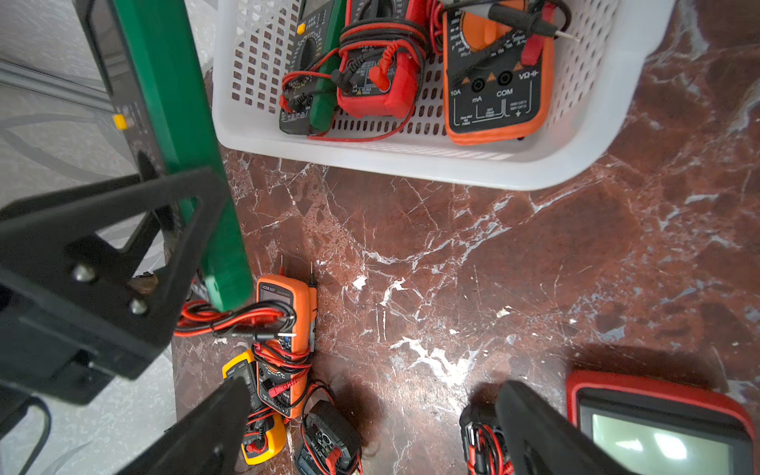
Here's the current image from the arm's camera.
pre-approach fingertip alignment for the low white basket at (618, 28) (cm): 11.0 to the right, then 11.3 up
the orange multimeter at (497, 96) forward separation from the fingertips along the gripper's axis (cm): 16.6
the red multimeter at (666, 428) side relative to gripper (left/right): right
lateral correction for the orange multimeter at (497, 96): right
the orange multimeter at (497, 96) height off gripper centerline, wrist view (cm): 8.8 up
